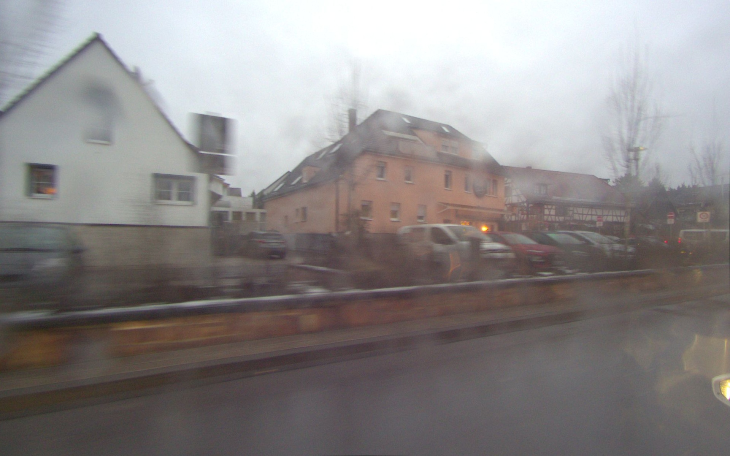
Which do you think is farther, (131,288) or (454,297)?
(454,297)

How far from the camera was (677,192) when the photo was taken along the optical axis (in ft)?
105

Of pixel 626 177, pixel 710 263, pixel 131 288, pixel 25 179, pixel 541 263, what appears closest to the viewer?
pixel 131 288

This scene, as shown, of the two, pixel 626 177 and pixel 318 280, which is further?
pixel 626 177

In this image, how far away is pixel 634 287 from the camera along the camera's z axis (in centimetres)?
939

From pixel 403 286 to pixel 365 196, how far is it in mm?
18915

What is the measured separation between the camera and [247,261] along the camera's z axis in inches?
204

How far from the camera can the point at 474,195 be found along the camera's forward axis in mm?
30637

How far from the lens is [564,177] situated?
176ft

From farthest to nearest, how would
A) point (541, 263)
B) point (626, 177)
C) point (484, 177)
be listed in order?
1. point (484, 177)
2. point (626, 177)
3. point (541, 263)

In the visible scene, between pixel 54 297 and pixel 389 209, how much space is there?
74.8 ft

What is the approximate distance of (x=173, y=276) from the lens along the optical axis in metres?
4.77

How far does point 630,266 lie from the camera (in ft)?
33.2

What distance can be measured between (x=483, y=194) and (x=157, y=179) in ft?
79.5

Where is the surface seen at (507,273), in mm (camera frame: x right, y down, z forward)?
(3000, 875, 8046)

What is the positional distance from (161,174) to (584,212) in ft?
137

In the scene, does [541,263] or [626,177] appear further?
[626,177]

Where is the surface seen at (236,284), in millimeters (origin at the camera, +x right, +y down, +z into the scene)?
(-1805, 710, 5154)

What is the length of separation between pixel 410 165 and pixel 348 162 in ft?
53.0

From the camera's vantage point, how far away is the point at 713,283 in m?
10.9

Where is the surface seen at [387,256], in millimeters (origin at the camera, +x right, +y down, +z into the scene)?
(348, 435, 6641)

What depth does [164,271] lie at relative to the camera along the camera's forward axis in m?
4.85

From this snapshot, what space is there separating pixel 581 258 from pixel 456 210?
1828cm
